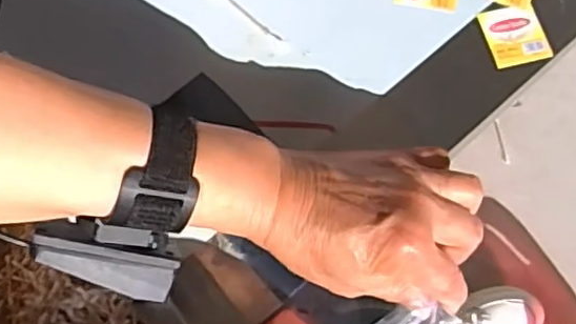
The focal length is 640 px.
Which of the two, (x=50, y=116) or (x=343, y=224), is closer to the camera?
(x=50, y=116)

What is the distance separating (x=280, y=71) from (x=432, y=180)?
136mm

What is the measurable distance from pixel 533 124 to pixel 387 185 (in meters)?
0.647

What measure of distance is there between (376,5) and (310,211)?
18.3cm

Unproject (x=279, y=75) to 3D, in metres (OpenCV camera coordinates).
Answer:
(-0.006, -0.057, 0.423)

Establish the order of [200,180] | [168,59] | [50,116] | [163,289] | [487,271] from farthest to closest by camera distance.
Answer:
[487,271] > [168,59] > [163,289] > [200,180] > [50,116]

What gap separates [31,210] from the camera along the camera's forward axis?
0.920ft

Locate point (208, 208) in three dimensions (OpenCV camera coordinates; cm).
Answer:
(-3.7, 2.2, 30.7)

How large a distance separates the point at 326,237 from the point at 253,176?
47mm

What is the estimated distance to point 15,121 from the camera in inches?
10.08

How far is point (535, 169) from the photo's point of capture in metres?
0.882

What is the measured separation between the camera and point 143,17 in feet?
1.441

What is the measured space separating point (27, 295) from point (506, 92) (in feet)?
1.987

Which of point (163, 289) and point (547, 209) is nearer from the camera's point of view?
point (163, 289)

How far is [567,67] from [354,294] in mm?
713

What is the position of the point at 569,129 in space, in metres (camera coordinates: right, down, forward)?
(0.400, -0.045, 0.898)

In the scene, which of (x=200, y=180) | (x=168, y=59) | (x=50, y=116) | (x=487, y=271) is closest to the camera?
(x=50, y=116)

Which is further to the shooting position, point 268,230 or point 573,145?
point 573,145

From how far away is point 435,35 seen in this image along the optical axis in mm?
428

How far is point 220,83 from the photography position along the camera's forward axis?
1.380ft

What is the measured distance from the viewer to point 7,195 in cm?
26.3

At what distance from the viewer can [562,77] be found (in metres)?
0.913

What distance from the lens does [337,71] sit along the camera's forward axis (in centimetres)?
42.1
